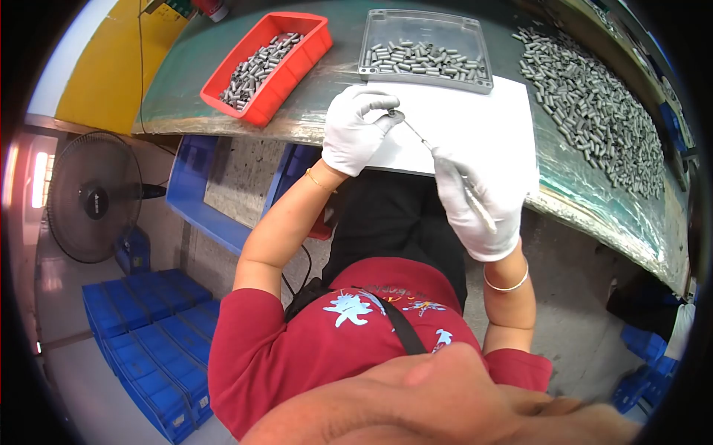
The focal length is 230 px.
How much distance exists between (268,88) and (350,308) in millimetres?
353

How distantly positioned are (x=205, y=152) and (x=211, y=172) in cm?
10.5

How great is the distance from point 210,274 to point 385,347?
1850 mm

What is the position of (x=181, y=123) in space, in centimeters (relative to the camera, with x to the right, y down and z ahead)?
(-49.5, -28.8, 44.7)

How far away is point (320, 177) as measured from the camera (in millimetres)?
287

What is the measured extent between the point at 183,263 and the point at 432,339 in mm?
2244

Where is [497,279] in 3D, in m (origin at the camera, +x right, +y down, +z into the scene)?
(0.155, 0.060, 0.215)

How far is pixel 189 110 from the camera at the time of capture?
1.446ft

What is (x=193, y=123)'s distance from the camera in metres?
0.434

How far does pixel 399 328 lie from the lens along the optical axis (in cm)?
23.5

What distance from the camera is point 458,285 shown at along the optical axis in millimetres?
425

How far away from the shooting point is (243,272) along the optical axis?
289 millimetres

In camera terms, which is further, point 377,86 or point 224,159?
point 224,159

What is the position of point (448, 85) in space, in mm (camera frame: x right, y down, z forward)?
(147, -229, 298)

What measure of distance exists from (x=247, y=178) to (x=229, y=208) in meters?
0.149

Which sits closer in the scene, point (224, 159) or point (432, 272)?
point (432, 272)

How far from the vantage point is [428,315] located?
9.67 inches

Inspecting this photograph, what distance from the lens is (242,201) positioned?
792 millimetres

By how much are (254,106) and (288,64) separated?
3.66 inches

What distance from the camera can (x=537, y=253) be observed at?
41.29 inches

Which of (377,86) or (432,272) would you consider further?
(432,272)
